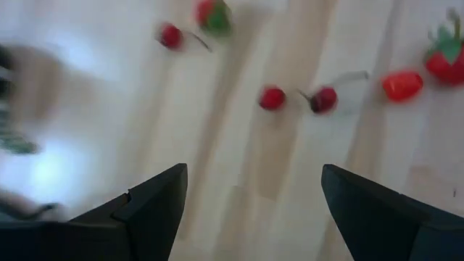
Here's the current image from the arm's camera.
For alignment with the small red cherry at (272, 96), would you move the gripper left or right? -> right
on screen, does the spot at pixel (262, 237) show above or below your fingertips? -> The spot at pixel (262, 237) appears below the fingertips in the photo.
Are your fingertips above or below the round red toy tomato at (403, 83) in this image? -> The fingertips appear below the round red toy tomato at (403, 83) in the image.
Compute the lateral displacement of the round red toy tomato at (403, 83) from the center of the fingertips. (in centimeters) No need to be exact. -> My estimate is 11 centimeters to the right.
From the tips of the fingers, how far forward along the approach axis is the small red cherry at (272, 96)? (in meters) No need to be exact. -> Approximately 0.10 meters.
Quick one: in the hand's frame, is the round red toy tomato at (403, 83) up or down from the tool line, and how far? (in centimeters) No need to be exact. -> You'd move 3 centimeters up.
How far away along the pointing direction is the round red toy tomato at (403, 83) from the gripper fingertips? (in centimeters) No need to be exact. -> 8 centimeters more.
